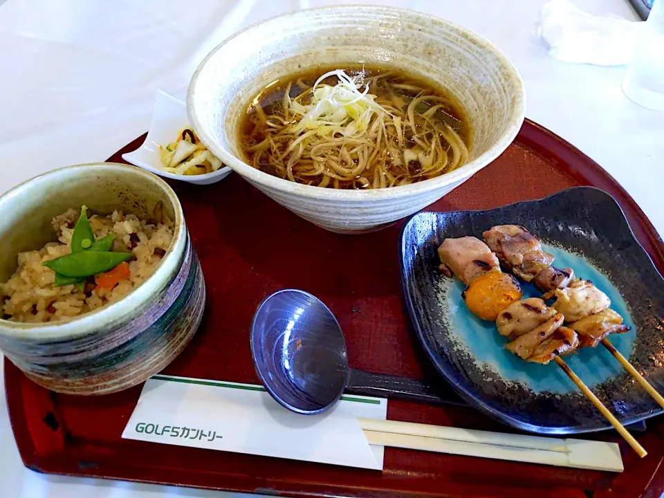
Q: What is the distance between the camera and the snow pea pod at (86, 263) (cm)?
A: About 30.5 centimetres.
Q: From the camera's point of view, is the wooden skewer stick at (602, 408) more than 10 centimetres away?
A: Yes.
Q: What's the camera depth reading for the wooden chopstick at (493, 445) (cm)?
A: 29.3 centimetres from the camera.
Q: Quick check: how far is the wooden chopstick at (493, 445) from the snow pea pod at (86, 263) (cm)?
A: It comes to 21.6 centimetres.
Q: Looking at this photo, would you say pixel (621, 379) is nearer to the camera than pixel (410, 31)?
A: Yes.
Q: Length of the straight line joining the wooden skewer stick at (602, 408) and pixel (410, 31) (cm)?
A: My estimate is 26.0 centimetres.
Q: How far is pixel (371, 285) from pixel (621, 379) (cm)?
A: It's about 14.0 centimetres.
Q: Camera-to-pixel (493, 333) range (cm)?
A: Roughly 34.0 centimetres from the viewpoint.
